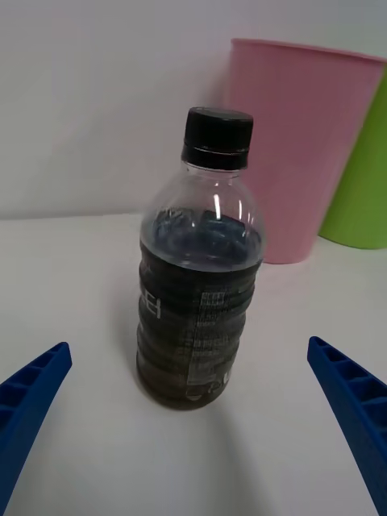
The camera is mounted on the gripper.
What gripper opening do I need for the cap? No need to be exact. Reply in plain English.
Width-wise, the cap comes in at 1 in.
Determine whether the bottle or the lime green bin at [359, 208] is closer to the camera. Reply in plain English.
Of the bottle and the lime green bin at [359, 208], the lower depth value goes to the bottle.
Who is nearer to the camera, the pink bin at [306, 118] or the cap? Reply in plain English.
Between the pink bin at [306, 118] and the cap, the one closer to the camera is the cap.
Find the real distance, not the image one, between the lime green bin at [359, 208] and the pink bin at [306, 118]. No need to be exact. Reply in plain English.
The real-world distance between the lime green bin at [359, 208] and the pink bin at [306, 118] is approximately 7 in.
